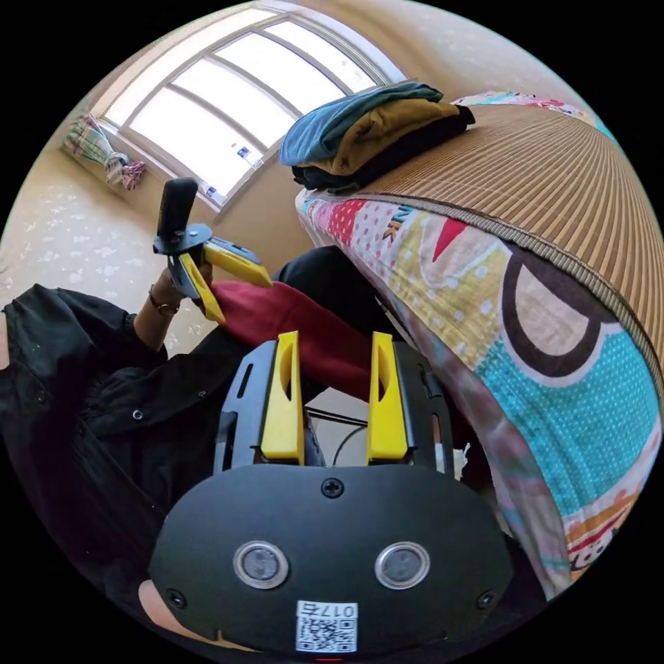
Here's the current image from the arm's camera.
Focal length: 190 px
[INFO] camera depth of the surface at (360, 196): 33.7 cm
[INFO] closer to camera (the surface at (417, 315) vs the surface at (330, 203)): the surface at (417, 315)
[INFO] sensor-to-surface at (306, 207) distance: 68.2 cm
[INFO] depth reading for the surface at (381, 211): 25.9 cm
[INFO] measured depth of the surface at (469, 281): 13.6 cm
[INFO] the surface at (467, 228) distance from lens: 13.9 cm
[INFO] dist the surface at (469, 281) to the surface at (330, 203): 51.7 cm
